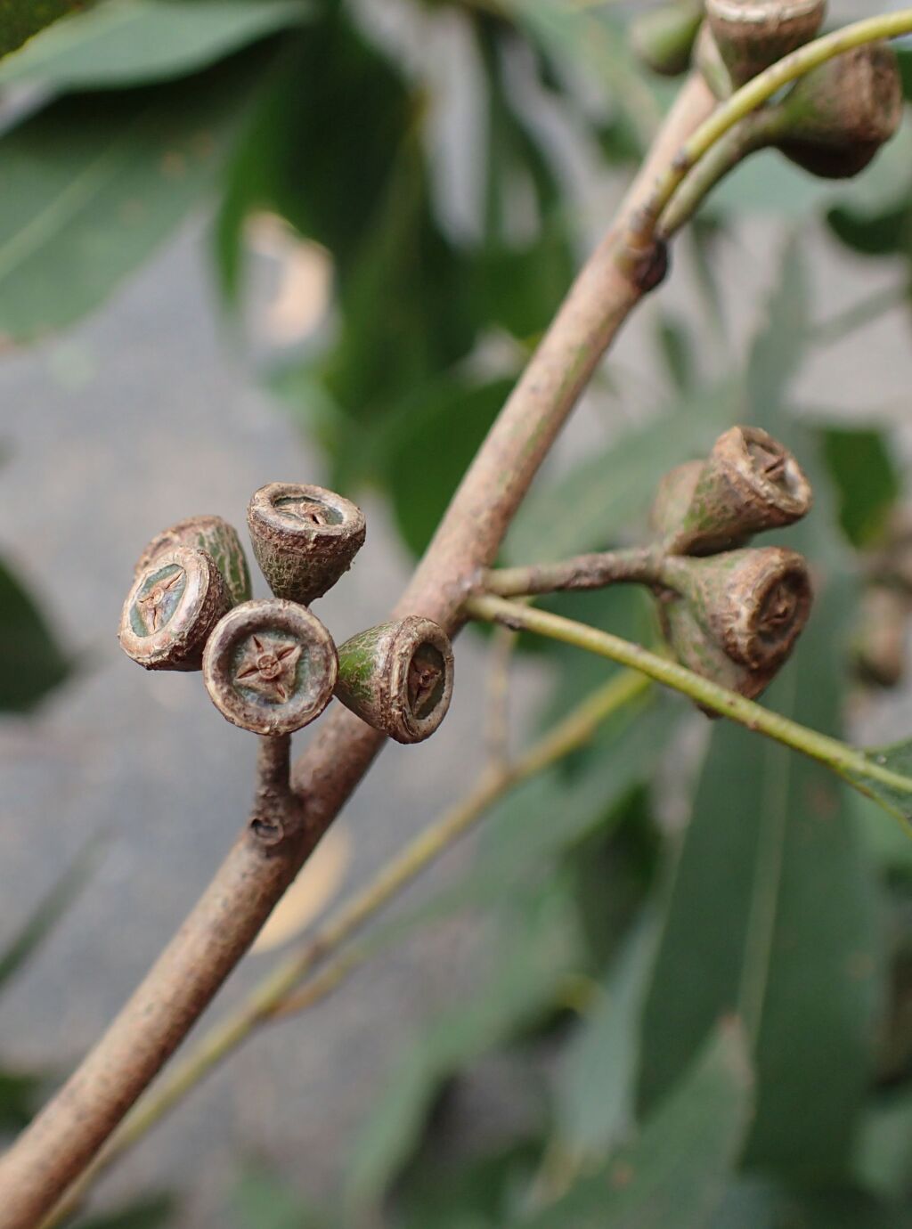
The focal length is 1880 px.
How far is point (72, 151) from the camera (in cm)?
18.6
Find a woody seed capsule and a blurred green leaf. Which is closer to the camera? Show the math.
Woody seed capsule: at (269, 666), depth: about 8.7 cm
Blurred green leaf: at (781, 862), depth: about 18.2 cm
Comparison: 8.7 < 18.2
Closer to the camera: woody seed capsule
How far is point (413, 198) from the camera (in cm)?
25.5
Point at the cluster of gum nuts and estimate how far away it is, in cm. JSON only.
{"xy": [283, 627], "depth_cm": 8.7}
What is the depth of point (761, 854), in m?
0.182
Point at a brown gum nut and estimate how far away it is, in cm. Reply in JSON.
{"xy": [749, 601], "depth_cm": 9.6}
